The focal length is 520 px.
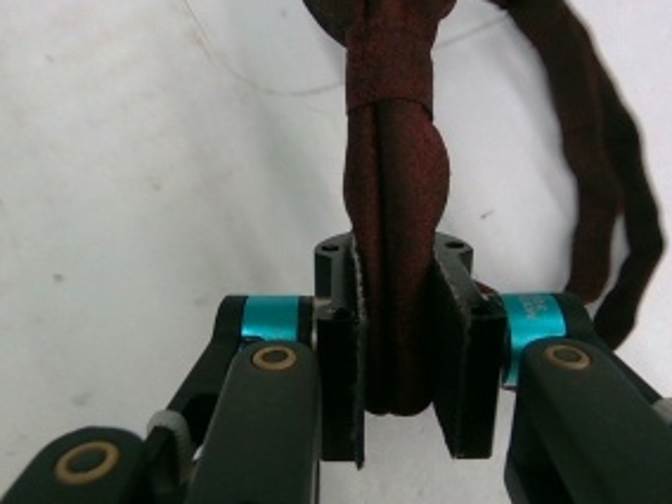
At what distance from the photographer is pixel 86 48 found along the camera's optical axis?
0.489 ft

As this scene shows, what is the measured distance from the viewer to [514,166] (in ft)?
0.509

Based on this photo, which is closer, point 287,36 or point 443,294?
point 443,294

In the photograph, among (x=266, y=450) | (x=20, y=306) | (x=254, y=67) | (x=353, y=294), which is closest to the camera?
(x=266, y=450)

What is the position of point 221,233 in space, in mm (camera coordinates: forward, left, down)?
(141, 31, -5)

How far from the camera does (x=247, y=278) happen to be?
139 millimetres

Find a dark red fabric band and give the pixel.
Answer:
(401, 211)

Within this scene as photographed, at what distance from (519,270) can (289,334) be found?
9.1 centimetres

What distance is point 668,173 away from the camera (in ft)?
0.526

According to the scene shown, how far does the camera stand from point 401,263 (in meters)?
0.088

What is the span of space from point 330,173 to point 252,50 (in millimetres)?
45

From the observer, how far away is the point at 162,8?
0.155 meters

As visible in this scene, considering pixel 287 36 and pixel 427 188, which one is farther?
pixel 287 36

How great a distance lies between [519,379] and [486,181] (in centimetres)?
9.3

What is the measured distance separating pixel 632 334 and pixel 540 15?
103 millimetres

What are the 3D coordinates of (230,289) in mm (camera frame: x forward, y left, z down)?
(138, 28, 10)

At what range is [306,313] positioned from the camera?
0.082m

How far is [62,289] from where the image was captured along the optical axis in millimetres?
134
